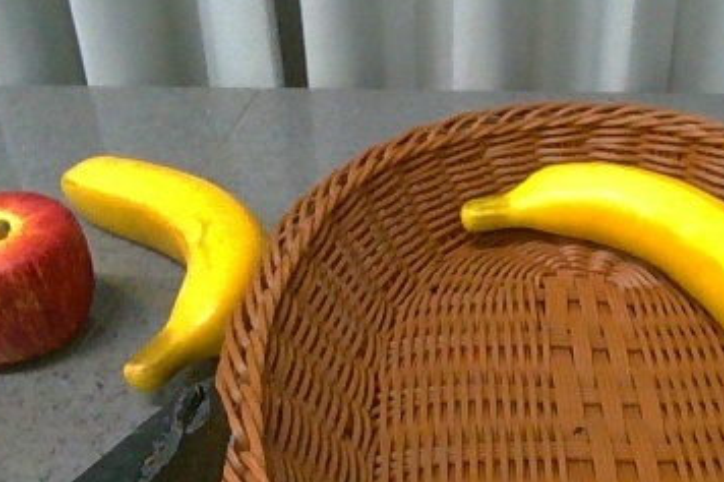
Lateral offset direction of the yellow banana at (157, 206) relative to the TCP: left or right? Reply in plain English.
=> Aligning the TCP with the yellow banana at (157, 206) requires a shift to the left.
How big is the gap between the gripper tips and the woven basket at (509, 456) (inches)? Reply in plain English.
=> From the end effector fingertips to the woven basket it is 7.6 inches.
What's the approach distance from the fingertips to the yellow banana at (157, 206) (inches)? Reply in plain English.
=> The approach-axis offset between the TCP and the yellow banana at (157, 206) is 10.4 inches.
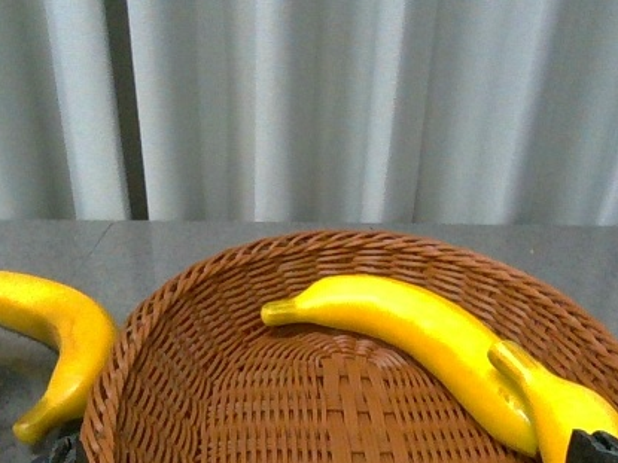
Lateral offset direction of the yellow banana at (43, 308) relative to the TCP: left or right? Reply in plain English.
=> Aligning the TCP with the yellow banana at (43, 308) requires a shift to the left.
What's the approach distance from the fingertips to the yellow banana at (43, 308) (inches)? Reply in plain English.
=> The approach-axis offset between the TCP and the yellow banana at (43, 308) is 10.2 inches.
